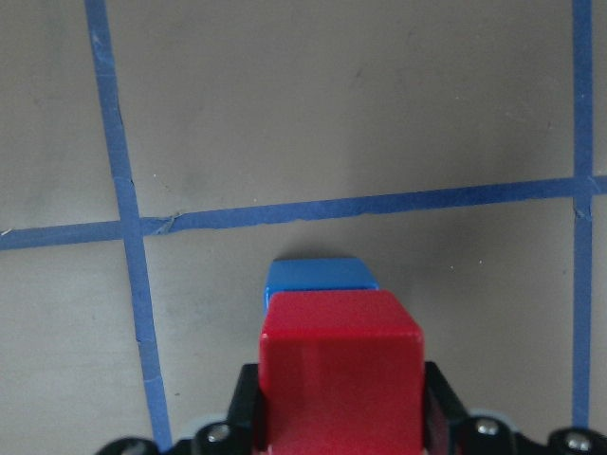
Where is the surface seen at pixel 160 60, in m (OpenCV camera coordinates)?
(-0.071, -0.082, 0.216)

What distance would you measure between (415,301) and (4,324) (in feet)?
0.724

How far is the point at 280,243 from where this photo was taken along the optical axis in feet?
0.757

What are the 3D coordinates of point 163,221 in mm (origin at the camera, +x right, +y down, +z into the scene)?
(-73, -3, 228)

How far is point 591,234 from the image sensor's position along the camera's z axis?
23.4cm

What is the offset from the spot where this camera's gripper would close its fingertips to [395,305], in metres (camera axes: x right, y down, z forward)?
(0.021, -0.029, 0.000)

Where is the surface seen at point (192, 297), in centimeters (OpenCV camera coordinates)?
(-6.0, 3.7, 23.4)

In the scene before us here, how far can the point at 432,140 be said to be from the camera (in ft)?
0.736

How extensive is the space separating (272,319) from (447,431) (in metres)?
0.063

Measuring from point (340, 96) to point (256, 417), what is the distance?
6.11 inches

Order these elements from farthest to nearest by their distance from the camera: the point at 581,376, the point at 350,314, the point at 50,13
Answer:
the point at 581,376 → the point at 50,13 → the point at 350,314

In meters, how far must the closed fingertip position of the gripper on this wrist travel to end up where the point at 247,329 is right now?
0.089

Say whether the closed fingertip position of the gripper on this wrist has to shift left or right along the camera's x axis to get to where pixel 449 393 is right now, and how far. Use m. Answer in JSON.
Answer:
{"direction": "right", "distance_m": 0.030}

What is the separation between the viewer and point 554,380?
24.6cm

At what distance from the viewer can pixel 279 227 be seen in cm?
22.9

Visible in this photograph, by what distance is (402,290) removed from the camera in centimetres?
23.6

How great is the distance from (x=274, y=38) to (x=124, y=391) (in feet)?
0.664

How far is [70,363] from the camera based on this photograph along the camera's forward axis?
0.783 ft

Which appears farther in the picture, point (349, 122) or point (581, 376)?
point (581, 376)

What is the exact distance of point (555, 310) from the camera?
0.239 meters

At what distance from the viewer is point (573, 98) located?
223 millimetres

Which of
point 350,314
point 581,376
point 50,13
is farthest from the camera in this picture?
point 581,376

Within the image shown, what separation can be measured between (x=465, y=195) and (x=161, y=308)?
0.558ft

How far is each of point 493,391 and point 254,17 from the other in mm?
235

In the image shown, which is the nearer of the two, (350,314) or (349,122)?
(350,314)

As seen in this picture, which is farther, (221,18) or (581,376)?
(581,376)

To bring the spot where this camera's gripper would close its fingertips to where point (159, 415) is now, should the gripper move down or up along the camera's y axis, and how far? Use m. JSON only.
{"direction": "down", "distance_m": 0.047}
